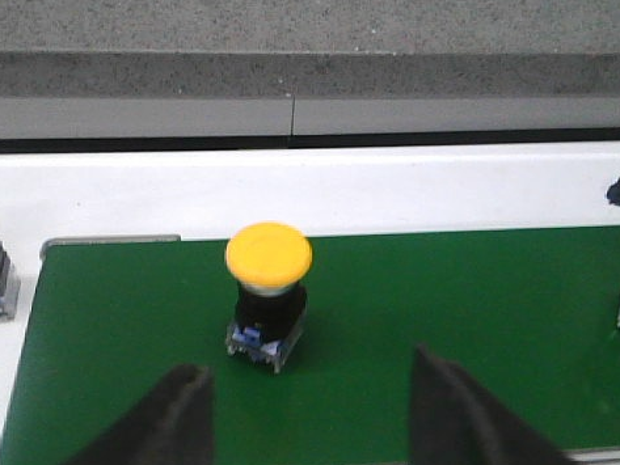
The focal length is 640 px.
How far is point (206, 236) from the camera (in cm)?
48.4
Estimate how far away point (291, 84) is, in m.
0.508
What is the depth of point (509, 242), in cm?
40.4
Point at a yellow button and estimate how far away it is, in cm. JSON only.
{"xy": [270, 253], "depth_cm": 29.3}
